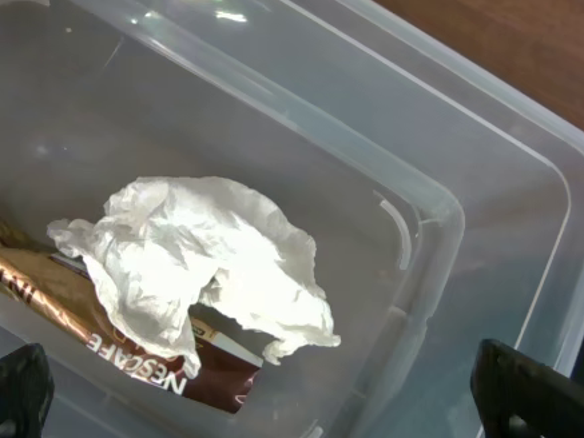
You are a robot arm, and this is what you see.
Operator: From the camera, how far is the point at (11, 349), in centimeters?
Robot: 20.0 centimeters
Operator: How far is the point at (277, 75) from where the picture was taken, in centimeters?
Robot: 22.9 centimeters
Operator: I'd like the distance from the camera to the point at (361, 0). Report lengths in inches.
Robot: 6.0 inches
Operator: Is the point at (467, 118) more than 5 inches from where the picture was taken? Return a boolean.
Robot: True
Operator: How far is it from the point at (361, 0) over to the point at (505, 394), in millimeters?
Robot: 131 millimeters
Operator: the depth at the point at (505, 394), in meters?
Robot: 0.086 meters
